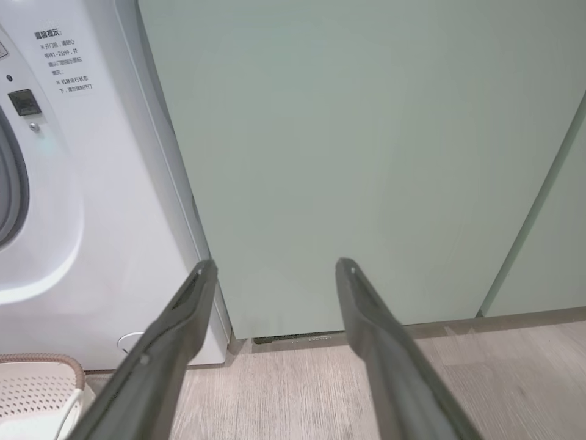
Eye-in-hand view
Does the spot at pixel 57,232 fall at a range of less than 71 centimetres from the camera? Yes.
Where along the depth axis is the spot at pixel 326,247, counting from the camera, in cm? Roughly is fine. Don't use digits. Forty-one centimetres.
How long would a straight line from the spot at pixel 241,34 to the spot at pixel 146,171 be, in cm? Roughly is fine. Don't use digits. Sixteen centimetres.
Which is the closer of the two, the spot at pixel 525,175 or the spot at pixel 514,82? The spot at pixel 514,82.
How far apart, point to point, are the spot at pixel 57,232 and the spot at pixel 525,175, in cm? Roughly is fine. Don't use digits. Fifty-nine centimetres.
